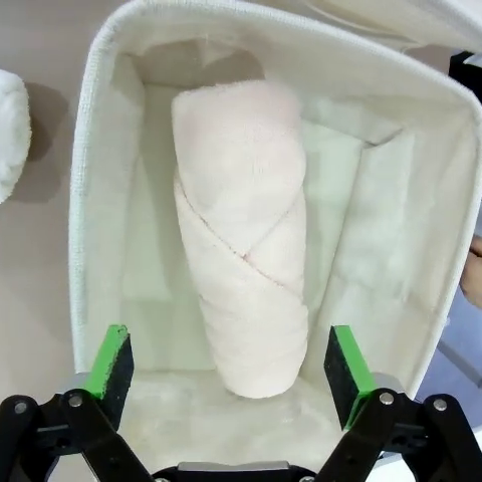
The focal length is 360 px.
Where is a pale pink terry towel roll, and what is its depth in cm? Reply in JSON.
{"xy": [238, 143], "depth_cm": 18.3}
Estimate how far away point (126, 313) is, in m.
0.28
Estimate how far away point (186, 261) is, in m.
0.28
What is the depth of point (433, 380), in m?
1.54
